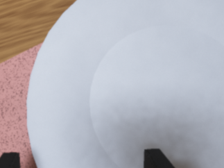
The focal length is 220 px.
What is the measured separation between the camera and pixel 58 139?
0.17m

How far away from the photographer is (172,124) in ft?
0.59

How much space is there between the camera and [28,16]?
193 millimetres

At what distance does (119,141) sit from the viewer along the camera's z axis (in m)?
0.18

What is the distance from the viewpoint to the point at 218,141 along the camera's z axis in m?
0.18

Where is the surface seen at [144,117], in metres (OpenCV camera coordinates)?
(0.025, 0.026, 0.180)

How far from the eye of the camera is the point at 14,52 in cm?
18.9

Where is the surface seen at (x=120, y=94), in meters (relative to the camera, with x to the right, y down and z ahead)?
(0.006, 0.008, 0.181)

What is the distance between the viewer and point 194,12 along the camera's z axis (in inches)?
7.35

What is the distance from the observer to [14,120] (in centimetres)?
18.1
